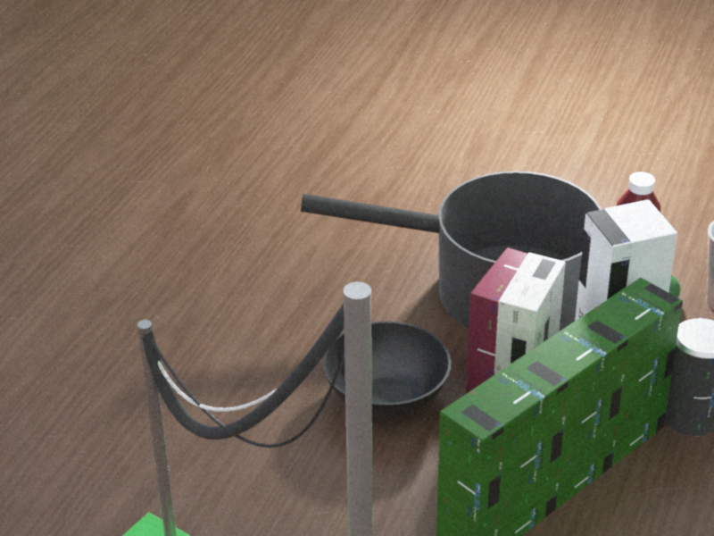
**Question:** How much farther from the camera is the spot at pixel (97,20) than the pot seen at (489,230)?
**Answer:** Approximately 54 centimeters.

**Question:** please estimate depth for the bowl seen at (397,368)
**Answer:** Approximately 175 centimeters.

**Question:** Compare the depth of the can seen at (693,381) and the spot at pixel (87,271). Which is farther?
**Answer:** The spot at pixel (87,271).

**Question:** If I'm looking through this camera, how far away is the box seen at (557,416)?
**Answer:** Approximately 148 centimeters.

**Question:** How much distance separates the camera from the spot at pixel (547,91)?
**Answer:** Approximately 227 centimeters.

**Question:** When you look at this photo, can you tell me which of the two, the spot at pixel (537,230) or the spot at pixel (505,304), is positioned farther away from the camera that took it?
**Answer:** The spot at pixel (537,230).

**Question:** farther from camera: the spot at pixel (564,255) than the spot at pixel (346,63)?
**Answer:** No.

